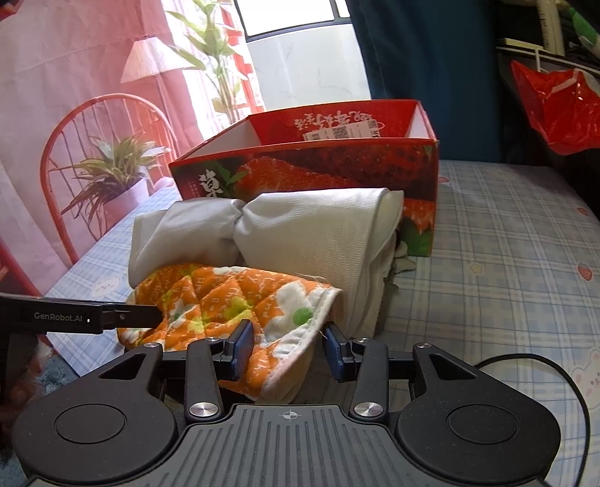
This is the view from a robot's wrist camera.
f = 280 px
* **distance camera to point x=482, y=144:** 425 mm
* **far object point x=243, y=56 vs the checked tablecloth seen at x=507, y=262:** point x=243, y=56
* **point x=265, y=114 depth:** 456 mm
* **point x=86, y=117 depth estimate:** 452 mm
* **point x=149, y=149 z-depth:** 639 mm
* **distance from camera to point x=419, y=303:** 237 mm
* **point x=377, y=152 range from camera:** 222 mm
